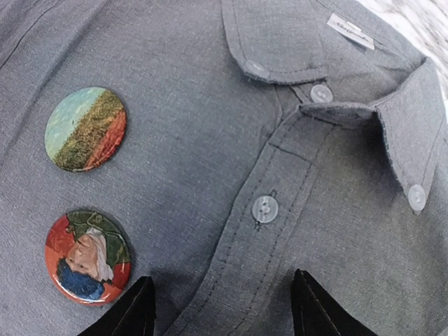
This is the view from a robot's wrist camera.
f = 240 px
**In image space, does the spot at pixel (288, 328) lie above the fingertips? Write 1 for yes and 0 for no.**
0

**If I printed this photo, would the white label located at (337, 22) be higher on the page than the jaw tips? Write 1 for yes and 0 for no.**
1

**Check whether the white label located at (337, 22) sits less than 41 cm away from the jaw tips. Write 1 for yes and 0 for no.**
1

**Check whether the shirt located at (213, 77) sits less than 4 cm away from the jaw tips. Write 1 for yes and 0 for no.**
0

